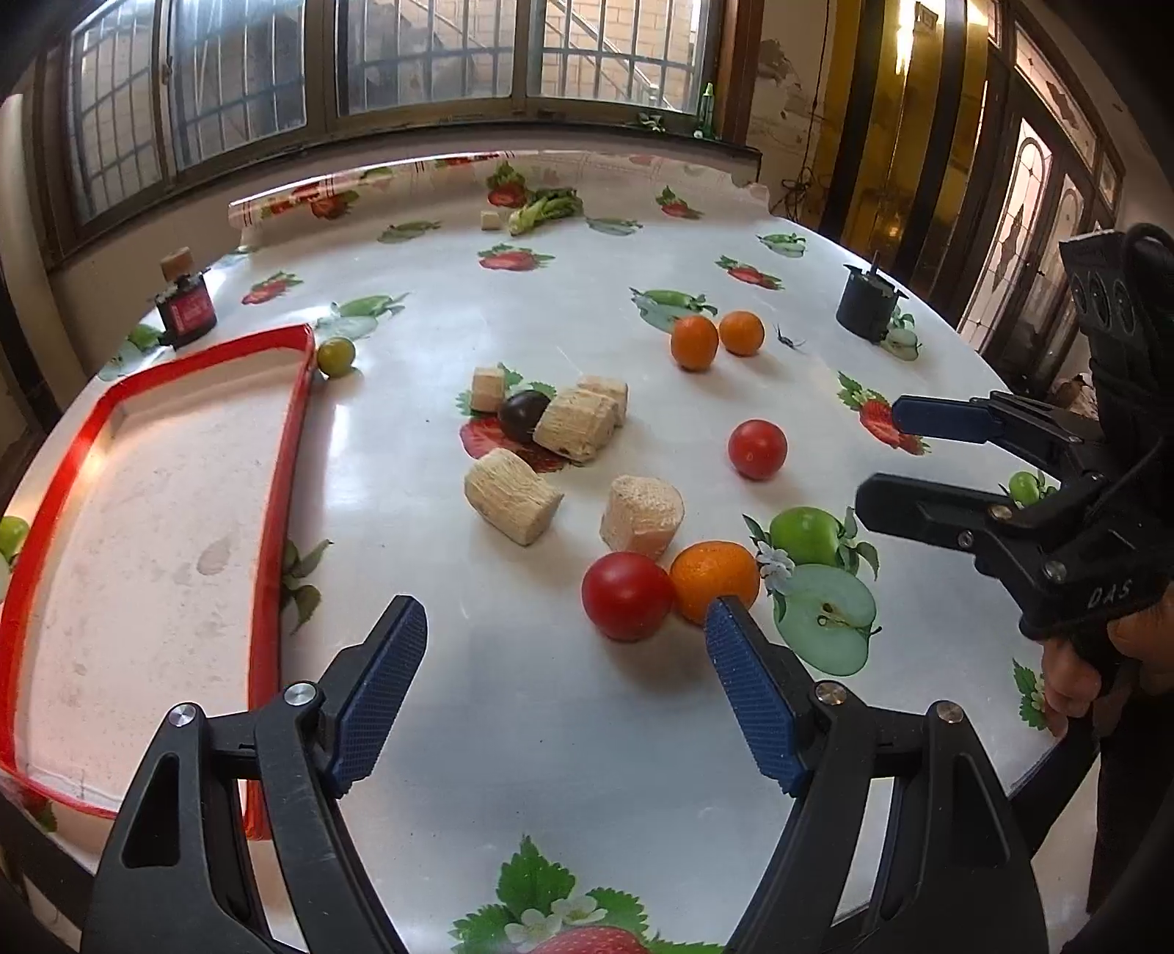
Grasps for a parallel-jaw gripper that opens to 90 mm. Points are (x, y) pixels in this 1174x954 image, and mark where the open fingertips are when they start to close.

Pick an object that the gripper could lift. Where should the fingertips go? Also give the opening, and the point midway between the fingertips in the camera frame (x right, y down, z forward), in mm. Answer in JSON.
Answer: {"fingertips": [[711, 441], [794, 471]], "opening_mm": 49, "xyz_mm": [102, -13, 228]}

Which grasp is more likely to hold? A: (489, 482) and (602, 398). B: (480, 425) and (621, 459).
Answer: B

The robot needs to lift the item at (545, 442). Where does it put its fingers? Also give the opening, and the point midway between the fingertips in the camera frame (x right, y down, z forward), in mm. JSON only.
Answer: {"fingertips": [[486, 425], [626, 445]], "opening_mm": 72, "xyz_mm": [-4, -24, 227]}

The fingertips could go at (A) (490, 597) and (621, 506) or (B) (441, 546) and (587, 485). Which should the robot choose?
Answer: B

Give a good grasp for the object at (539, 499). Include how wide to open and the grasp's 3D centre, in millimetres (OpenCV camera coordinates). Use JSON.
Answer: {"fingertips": [[475, 545], [548, 477]], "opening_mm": 49, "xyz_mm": [-22, 12, 195]}

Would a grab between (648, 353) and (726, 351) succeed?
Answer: Yes

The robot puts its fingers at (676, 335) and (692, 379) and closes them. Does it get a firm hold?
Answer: Yes

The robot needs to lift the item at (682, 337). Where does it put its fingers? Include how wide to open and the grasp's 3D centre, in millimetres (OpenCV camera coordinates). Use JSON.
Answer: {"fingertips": [[641, 346], [739, 366]], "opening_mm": 68, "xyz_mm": [86, -84, 288]}

